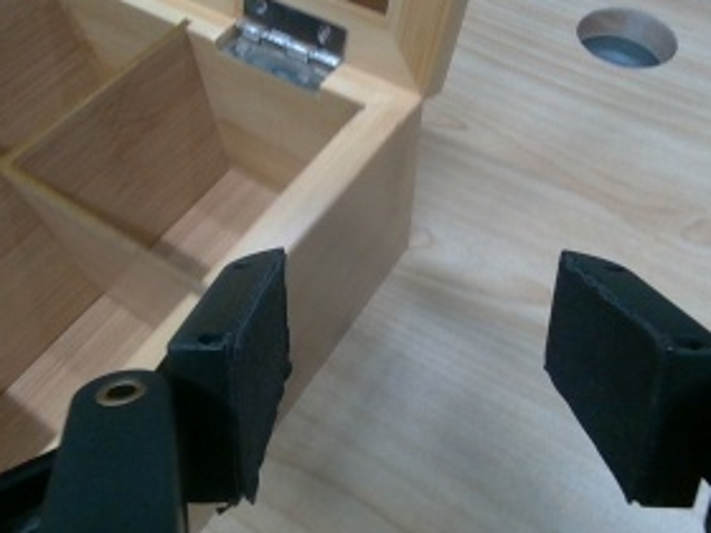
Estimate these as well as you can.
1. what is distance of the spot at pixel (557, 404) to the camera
Close to 179 millimeters.
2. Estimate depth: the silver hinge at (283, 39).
I'd estimate 166 millimeters.
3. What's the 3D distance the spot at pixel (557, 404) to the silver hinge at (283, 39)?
Looks like 144 millimeters.
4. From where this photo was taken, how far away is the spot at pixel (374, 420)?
Roughly 179 millimeters.
